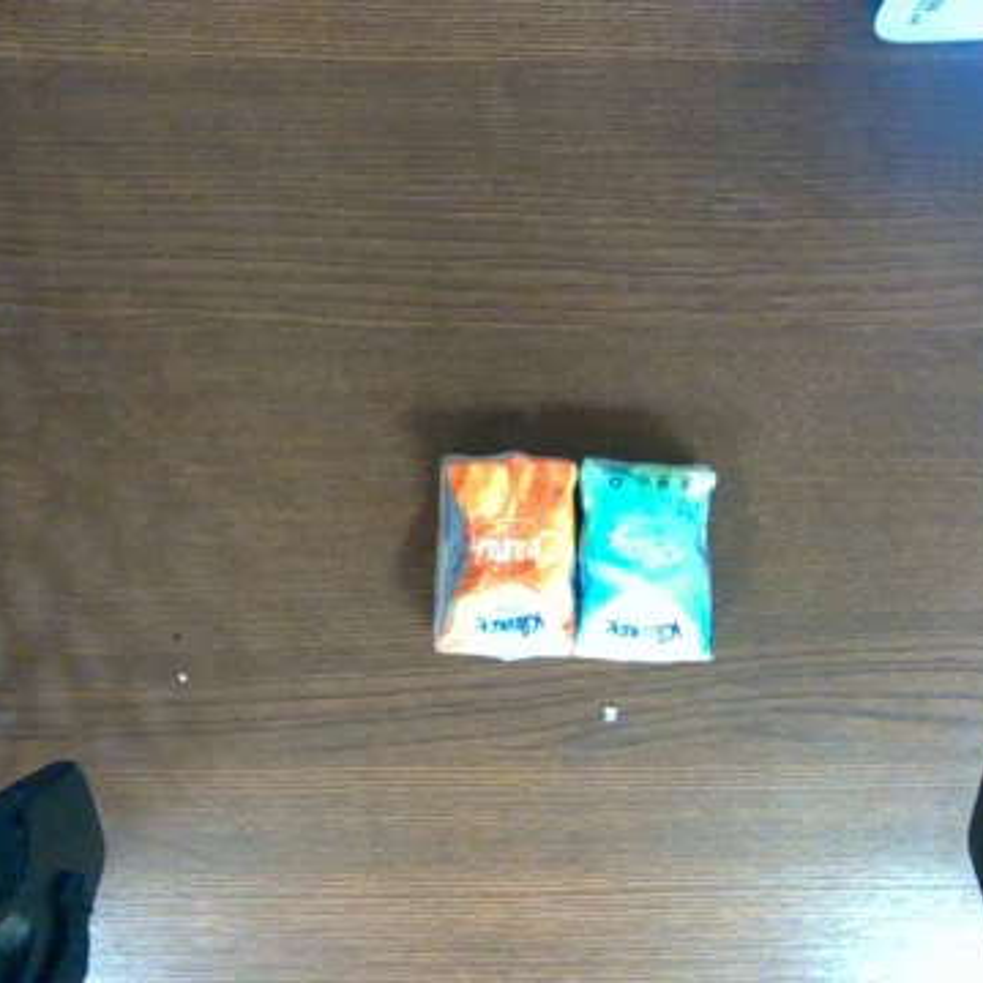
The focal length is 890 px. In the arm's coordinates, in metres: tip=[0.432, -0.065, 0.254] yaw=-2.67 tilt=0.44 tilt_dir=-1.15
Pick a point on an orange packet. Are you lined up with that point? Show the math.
Orange packet: pixel (506, 509)
Where the gripper would land: (522, 572)
Gap right in the image ≈ -0.006 m
Gap up in the image ≈ 0.023 m
Image right, in the arm's axes = (cos(yaw), sin(yaw)) = (cos(-2.67), sin(-2.67)) = (-0.891, -0.454)
Image up, in the arm's axes = (-sin(yaw), cos(yaw)) = (0.454, -0.891)
Move = gap right × image right + gap up × image up = -0.006 × (-0.891, -0.454) + 0.023 × (0.454, -0.891) = (0.016, -0.018) m
Goal = tip + move = (0.432, -0.065) + (0.016, -0.018) = (0.448, -0.083) m
Distance to move = √(0.016² + (-0.018)²) = 0.024 m
Lined up (within 0.02 m)? 0.024 ≥ 0.02, so no
